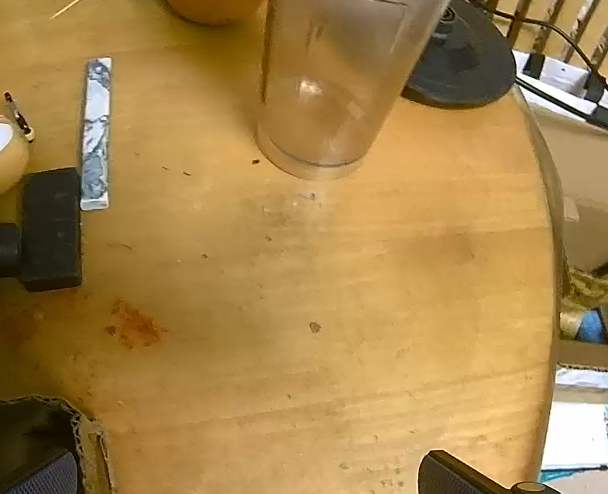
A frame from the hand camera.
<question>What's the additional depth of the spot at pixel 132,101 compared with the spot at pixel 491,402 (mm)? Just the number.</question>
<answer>47</answer>
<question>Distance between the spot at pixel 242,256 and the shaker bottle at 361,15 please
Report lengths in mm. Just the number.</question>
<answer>145</answer>
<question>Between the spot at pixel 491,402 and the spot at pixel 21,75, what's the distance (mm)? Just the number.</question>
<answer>374</answer>
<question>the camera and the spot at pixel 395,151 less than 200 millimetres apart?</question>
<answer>No.</answer>
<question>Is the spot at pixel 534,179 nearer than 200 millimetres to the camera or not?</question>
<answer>No.</answer>
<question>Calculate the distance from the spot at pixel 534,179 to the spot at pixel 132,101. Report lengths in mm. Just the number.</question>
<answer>285</answer>
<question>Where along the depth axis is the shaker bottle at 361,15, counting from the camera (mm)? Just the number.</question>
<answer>201</answer>
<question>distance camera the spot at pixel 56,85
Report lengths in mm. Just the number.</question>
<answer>321</answer>
